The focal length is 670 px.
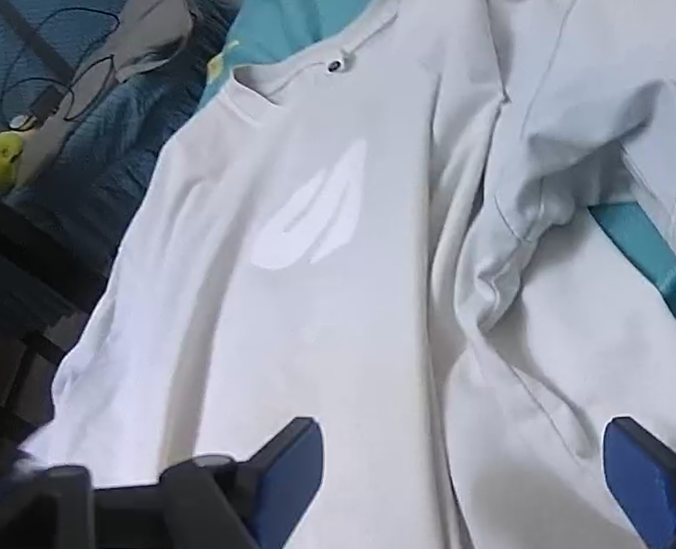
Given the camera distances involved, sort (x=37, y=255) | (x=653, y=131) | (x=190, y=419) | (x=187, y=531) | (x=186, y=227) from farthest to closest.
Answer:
(x=37, y=255) → (x=186, y=227) → (x=190, y=419) → (x=653, y=131) → (x=187, y=531)

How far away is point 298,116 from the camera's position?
47.9cm

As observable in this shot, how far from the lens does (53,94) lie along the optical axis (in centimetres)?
125.2

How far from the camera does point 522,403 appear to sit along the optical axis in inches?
7.89

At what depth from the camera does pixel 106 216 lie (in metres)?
1.173

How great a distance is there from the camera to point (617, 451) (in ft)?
0.387

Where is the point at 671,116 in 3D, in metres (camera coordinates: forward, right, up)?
(0.196, 0.107, 0.053)

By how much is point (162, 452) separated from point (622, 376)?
0.234 meters

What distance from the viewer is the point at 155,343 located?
402 millimetres

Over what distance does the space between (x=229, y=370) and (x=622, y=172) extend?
0.204m

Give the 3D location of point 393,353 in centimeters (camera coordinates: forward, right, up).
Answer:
(25.1, 2.1, -3.0)

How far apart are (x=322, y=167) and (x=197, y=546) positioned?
0.338 metres

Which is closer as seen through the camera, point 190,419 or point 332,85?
point 190,419

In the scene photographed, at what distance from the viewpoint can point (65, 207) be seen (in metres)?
1.124

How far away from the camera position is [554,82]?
275 mm

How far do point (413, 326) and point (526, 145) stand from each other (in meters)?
0.078

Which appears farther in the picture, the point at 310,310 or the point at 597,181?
the point at 310,310

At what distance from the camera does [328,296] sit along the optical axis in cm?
30.2

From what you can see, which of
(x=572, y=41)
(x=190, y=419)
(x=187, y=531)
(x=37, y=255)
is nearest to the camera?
(x=187, y=531)

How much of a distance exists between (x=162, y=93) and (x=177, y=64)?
0.056 m

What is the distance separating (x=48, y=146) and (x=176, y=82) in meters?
0.269

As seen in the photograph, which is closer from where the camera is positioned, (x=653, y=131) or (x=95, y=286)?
(x=653, y=131)

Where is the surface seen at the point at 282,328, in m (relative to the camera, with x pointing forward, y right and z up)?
(0.315, -0.027, -0.025)
